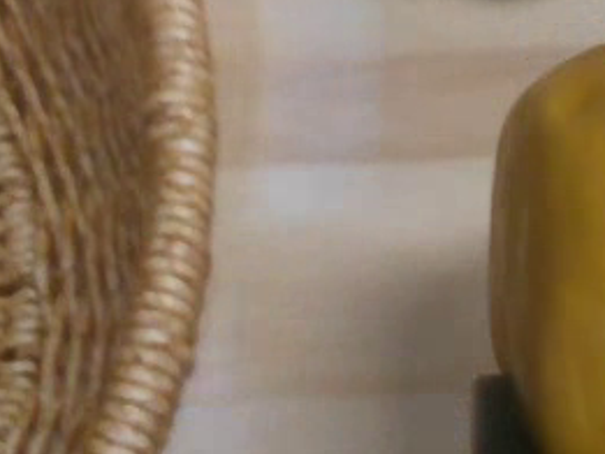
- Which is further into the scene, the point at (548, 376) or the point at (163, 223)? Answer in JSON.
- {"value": "point at (163, 223)"}
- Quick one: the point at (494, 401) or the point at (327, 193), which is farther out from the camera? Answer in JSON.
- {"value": "point at (327, 193)"}
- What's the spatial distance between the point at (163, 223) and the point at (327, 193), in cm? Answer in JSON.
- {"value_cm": 8.7}
